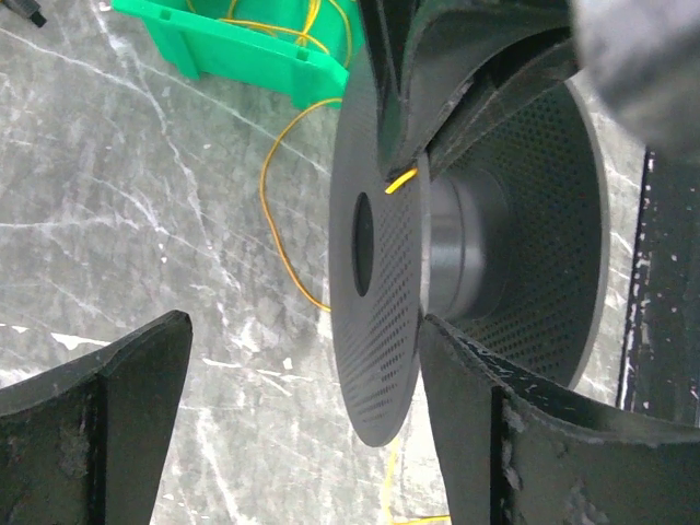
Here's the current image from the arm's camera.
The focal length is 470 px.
lens-to-point [20, 313] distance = 335 millimetres
point [326, 170] camera depth = 369 millimetres
point [588, 137] camera range = 171 millimetres
d(point [465, 234], point [20, 313]) = 324 millimetres
